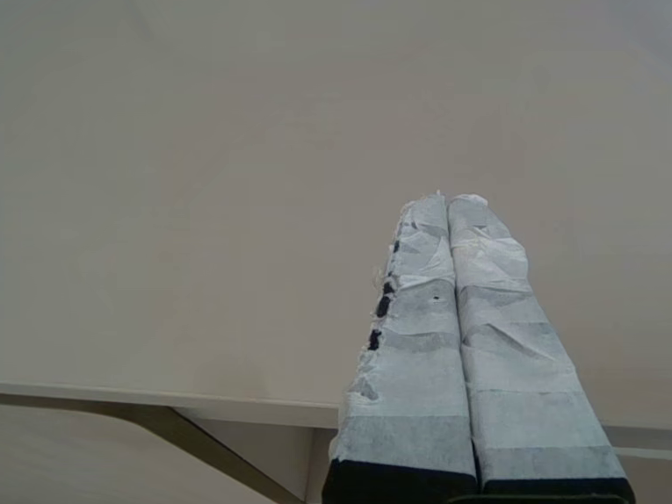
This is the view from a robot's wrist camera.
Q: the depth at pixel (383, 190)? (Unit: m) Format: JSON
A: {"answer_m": 0.275}
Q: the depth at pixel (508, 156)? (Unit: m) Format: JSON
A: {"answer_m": 0.276}
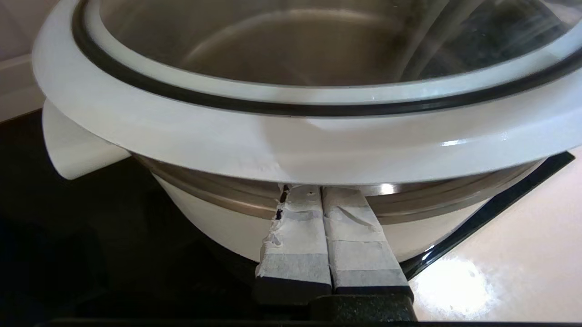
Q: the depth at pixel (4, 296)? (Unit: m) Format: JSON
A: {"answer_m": 0.221}
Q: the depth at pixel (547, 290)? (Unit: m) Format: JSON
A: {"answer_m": 0.221}
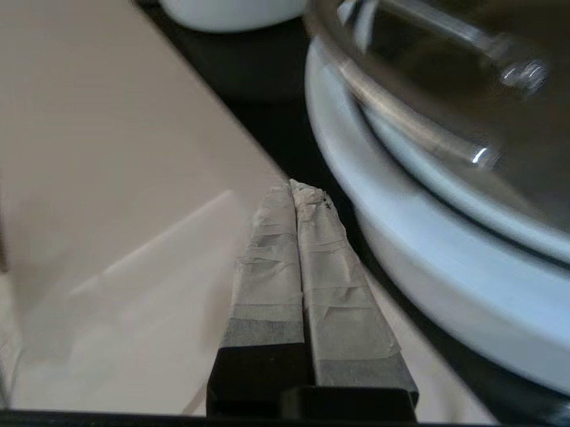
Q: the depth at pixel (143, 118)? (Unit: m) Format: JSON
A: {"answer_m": 0.423}
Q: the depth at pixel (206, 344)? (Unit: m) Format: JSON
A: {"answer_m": 0.271}
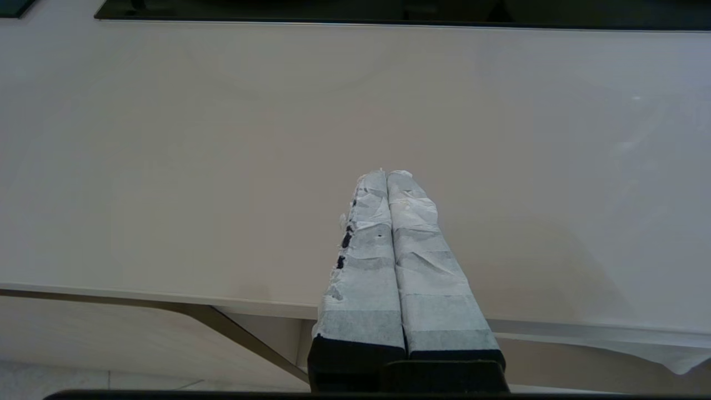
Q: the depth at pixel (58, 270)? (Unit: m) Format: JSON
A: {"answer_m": 0.240}
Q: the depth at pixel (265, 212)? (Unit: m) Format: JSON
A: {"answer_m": 0.259}
